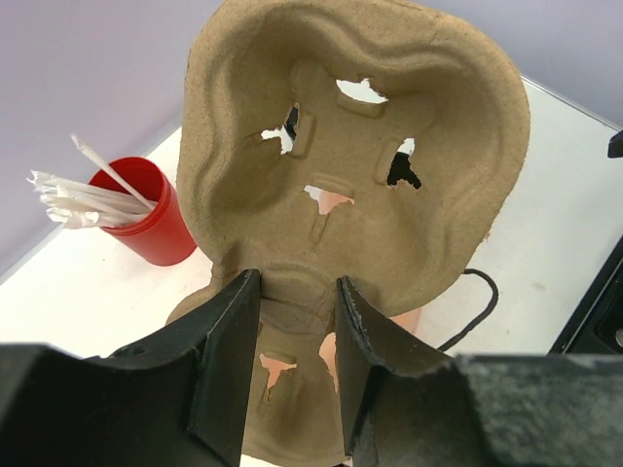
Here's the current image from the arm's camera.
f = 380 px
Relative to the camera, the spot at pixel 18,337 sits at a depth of 57.6 cm.
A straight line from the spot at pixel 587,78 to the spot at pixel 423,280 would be 76.4 cm long.
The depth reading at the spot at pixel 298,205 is 16.5 cm.
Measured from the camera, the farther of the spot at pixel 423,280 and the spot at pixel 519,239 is the spot at pixel 519,239.
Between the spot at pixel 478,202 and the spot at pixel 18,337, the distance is 69.4 cm.
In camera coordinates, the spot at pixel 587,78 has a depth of 67.3 cm.
